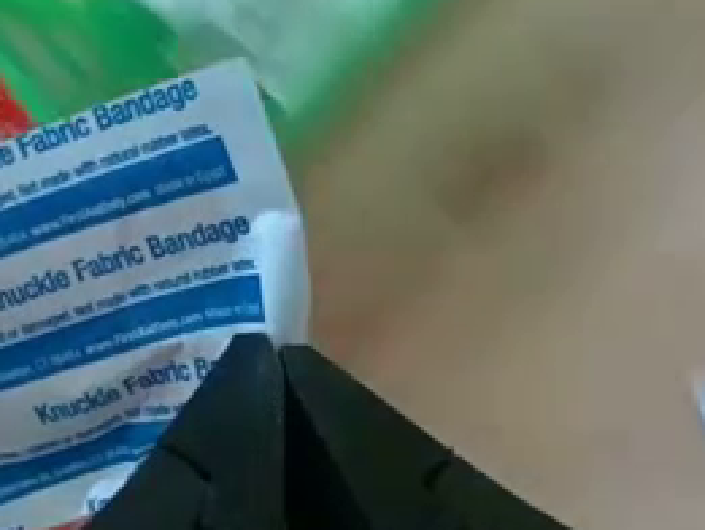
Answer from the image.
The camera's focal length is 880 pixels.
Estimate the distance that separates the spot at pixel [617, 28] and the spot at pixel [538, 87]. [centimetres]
2.5 centimetres
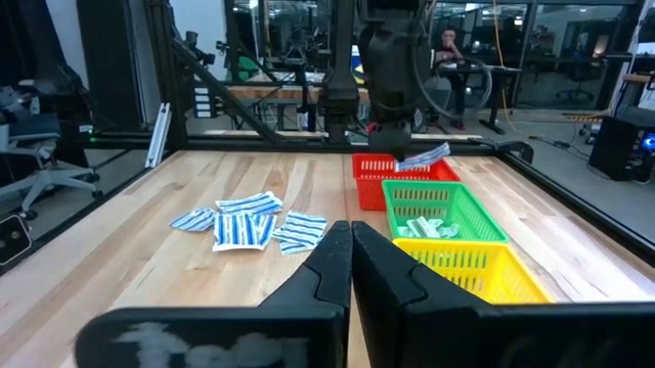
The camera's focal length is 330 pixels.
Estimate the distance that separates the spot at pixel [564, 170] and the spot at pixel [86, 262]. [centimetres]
352.1 centimetres
